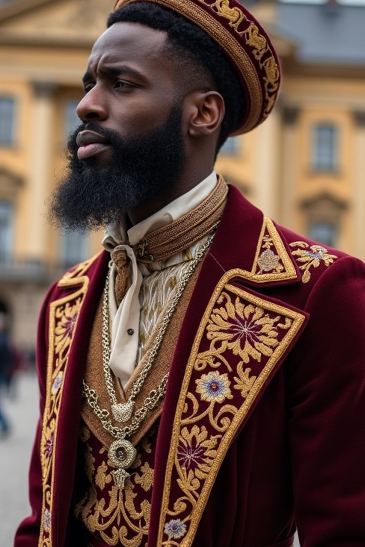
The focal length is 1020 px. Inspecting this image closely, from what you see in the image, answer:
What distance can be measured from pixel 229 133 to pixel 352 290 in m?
0.56

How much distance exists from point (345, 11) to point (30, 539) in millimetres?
45268

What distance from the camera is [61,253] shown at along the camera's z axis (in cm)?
3888

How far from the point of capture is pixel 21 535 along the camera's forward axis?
2215mm

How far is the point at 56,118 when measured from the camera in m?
39.5

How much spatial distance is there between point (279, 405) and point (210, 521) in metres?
0.24

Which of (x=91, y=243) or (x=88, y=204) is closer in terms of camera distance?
(x=88, y=204)

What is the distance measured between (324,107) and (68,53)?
1045cm

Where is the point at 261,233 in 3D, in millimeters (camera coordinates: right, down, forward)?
(163, -83, 2112)

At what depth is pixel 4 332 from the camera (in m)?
14.8

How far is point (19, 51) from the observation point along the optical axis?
1512 inches

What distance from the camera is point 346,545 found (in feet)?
5.77

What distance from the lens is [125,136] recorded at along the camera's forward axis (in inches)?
79.5

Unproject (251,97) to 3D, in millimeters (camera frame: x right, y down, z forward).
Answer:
(149, -379, 2201)

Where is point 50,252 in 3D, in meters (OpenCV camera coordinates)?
(-5.00, -0.79, 38.75)

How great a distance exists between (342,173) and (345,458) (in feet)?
132

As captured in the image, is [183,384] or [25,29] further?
[25,29]

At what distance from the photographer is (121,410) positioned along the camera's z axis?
78.7 inches

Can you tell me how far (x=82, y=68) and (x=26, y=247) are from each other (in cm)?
701

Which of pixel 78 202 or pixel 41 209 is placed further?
pixel 41 209

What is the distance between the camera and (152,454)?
1973mm
